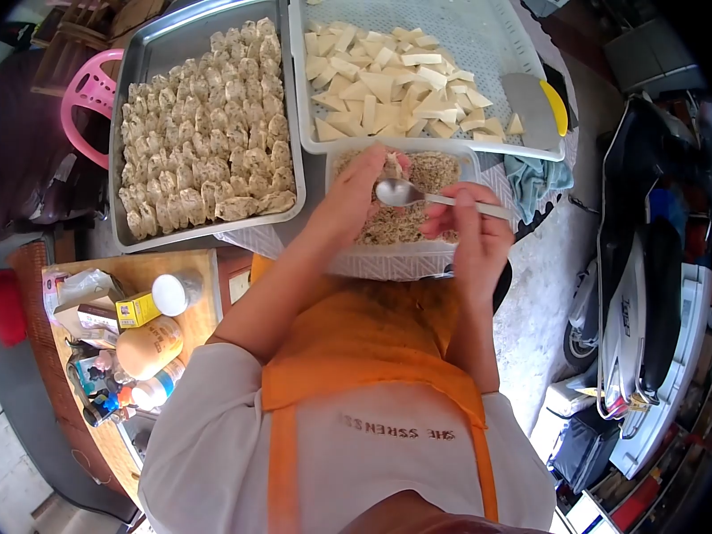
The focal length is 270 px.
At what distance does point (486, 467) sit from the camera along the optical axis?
0.561 feet

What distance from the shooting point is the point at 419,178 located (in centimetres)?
37.3

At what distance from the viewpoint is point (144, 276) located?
50.9cm

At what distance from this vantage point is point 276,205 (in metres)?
0.344

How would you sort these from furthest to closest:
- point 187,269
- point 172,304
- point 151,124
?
point 187,269 → point 172,304 → point 151,124

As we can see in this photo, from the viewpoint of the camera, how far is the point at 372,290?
0.471 metres

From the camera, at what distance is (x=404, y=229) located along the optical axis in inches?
14.71

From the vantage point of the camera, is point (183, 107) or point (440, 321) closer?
point (183, 107)

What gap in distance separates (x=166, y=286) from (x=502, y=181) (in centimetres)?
63.4

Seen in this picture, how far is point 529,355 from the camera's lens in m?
1.219

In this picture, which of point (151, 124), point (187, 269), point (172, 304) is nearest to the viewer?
point (151, 124)

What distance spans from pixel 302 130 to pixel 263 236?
0.166 m

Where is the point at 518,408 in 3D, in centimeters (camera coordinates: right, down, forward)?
(99.2, 81.8, 126.2)

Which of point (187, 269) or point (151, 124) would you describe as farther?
point (187, 269)

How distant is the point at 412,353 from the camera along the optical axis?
33.0cm

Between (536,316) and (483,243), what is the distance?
1.303m

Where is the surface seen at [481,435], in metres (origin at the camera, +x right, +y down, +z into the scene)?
(0.125, 0.158, 0.206)

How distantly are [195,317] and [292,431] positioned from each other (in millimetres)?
471

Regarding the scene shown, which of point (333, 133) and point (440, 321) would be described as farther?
point (440, 321)

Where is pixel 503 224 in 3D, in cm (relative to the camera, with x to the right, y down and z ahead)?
(13.6, -4.1, 22.4)

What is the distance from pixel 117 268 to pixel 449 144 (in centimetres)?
76.1

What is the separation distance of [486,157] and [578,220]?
4.163ft

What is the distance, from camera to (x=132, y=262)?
505 millimetres
